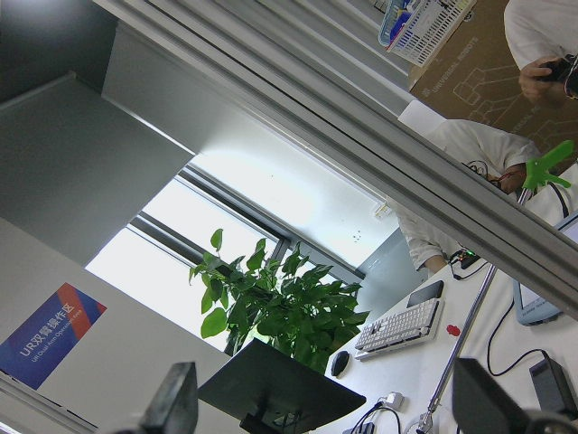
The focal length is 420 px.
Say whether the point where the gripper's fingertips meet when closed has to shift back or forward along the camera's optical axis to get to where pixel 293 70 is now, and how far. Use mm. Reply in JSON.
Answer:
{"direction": "forward", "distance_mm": 228}

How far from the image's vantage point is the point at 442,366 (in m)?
1.04

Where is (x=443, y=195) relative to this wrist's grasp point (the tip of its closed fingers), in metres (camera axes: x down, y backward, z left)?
(-0.078, -0.252, -0.138)

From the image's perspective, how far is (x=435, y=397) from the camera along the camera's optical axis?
958mm

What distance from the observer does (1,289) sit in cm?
236.7

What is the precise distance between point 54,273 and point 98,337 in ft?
1.64

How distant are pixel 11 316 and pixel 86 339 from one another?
41.2cm

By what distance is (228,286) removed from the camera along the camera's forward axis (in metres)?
3.11

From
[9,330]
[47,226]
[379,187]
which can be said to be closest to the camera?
[379,187]

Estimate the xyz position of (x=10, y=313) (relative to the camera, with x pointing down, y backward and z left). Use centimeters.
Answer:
(53.3, -231.2, 155.2)

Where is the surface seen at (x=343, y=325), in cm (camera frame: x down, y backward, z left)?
(77.2, -300.5, -37.7)

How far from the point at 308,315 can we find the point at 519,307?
2.27 metres

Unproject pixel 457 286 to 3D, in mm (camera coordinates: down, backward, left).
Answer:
(198, -1201, -476)

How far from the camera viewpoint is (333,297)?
3.06 meters

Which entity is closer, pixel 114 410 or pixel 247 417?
pixel 247 417

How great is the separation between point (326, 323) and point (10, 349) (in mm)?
1882

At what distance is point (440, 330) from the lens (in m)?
1.15

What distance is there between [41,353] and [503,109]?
283.0 cm

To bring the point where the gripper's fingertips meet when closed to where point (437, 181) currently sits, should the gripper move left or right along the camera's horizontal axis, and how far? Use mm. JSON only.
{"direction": "right", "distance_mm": 131}

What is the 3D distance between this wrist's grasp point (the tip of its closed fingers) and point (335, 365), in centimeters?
155.8

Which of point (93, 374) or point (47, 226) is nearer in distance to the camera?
point (93, 374)

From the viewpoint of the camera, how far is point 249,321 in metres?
3.18

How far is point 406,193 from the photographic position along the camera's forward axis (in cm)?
42.6

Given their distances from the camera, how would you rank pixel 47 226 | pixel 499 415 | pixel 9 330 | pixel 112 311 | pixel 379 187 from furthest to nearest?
pixel 47 226 > pixel 112 311 > pixel 9 330 > pixel 379 187 > pixel 499 415

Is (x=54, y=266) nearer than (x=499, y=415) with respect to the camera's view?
No

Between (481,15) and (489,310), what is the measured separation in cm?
172.6

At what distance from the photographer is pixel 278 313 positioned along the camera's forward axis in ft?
10.12
